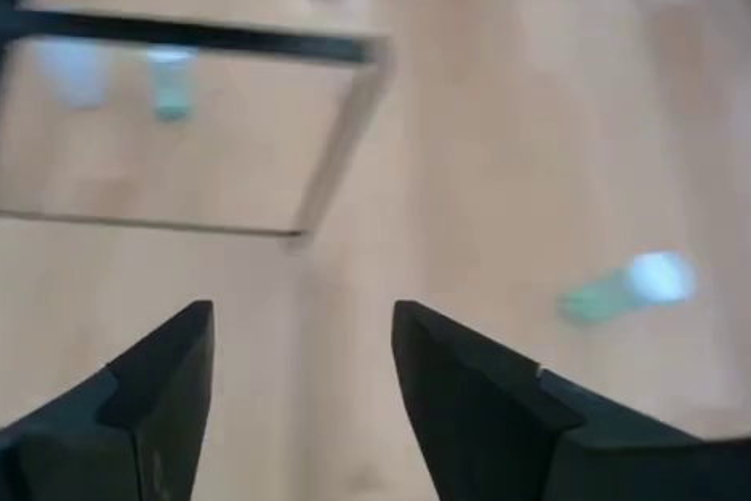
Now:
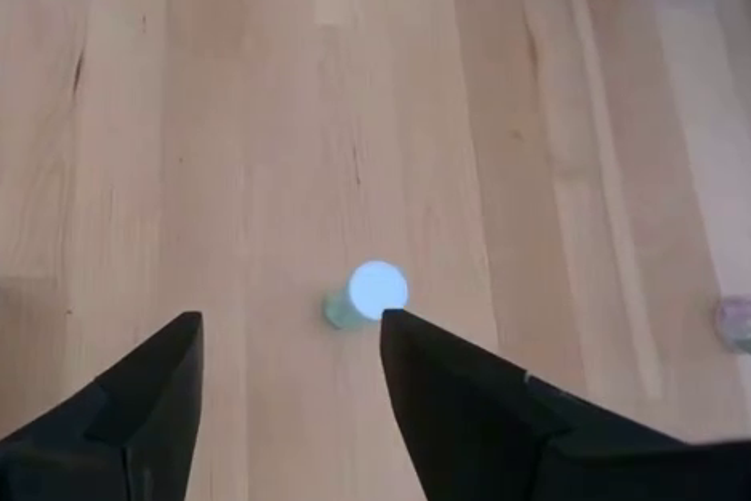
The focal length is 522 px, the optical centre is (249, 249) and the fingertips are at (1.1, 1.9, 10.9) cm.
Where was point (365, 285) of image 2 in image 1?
[650, 271]
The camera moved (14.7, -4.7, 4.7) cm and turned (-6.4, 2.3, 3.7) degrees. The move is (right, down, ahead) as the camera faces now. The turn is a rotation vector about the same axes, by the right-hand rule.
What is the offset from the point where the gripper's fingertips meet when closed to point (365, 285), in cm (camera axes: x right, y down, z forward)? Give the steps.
Match in image 1: (650, 271)
Lens distortion: small
Corrected for the turn = (650, 271) rotated by (6.4, -2.3, -3.7) degrees = (618, 188)
Disparity in x = 618 - 365 = 253 px
Pixels from centre = 618 - 249 = 369 px
Depth = (focal length × move right - pixels from centre × move ahead) / disparity = (522 × 14.7 - 369 × 4.7) / 253 = (7673.4 - 1734.3) / 253 = 5939.1 / 253 = 23.5 cm
Right of the camera = (x - centre x) × depth / focal length = (365 - 249) × 23.5 / 522 = 5.2 cm
Down from the camera = (y - centre y) × depth / focal length = (285 - 249) × 23.5 / 522 = 1.6 cm
Offset = (right, down, depth) - fingertips = (5.2, 1.6, 23.5) - (1.1, 1.9, 10.9) = (4.1, -0.3, 12.6) cm
Is that point where the fingertips would close? no
